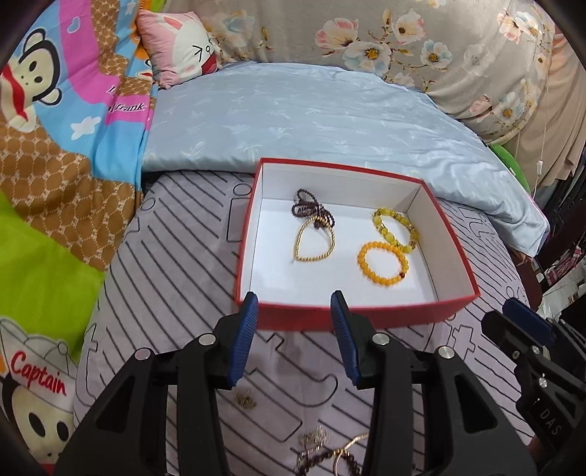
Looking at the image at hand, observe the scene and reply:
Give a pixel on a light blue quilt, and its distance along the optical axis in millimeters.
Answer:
(311, 117), 428 millimeters

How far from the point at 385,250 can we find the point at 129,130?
1.515 ft

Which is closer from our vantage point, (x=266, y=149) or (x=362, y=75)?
(x=266, y=149)

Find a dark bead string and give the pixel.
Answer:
(311, 210)

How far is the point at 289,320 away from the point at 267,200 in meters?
0.18

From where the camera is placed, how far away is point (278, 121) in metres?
0.39

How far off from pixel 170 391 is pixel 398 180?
356 millimetres

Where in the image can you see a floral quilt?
(403, 40)

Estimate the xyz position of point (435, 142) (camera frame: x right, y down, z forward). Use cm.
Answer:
(38.5, -25.8, 48.1)

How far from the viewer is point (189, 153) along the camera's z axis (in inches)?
11.70

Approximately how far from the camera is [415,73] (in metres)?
0.74

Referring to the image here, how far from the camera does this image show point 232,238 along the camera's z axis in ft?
0.84

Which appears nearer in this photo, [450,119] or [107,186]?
[107,186]

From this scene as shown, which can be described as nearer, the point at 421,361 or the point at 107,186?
the point at 421,361

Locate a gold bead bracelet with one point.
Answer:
(314,243)

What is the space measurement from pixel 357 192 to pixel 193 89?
58.7 cm

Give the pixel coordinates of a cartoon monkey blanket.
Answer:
(55,128)

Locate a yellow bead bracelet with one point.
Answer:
(394,228)

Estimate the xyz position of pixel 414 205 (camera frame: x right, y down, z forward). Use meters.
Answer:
(0.181, -0.049, 0.300)

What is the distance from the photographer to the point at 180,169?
325 mm

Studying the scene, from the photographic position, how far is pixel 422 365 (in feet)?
0.21

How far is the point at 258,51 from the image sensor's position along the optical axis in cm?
73.4

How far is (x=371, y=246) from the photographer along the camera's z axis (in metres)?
0.27
